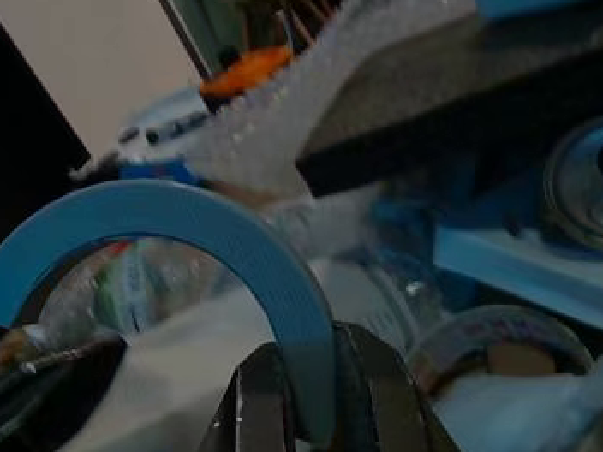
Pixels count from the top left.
**How far is it from the thin blue curved strip at (158, 228) over to the spot at (470, 50)? (Unit: centimeters) Reply in plain English.**
The thin blue curved strip at (158, 228) and the spot at (470, 50) are 20.5 cm apart.

**The thin blue curved strip at (158, 228) — depth? (Unit: centimeters) Reply in plain English.**
The camera sees the thin blue curved strip at (158, 228) at a depth of 10.5 cm.

**Is the spot at (561, 12) nearer to the point the photo was taken from than the spot at (177, 190)? (Y/N)**
N.

**What distance separates the spot at (115, 226) from the camera? (Unit: centimeters) Reply in plain English.**
The image puts the spot at (115, 226) at a depth of 10.6 cm.

**Is the spot at (98, 220) nearer the camera than the spot at (518, 187) is? (Y/N)**
Y.

**Is the spot at (209, 178) less than 23 cm from the camera? (Y/N)**
N.

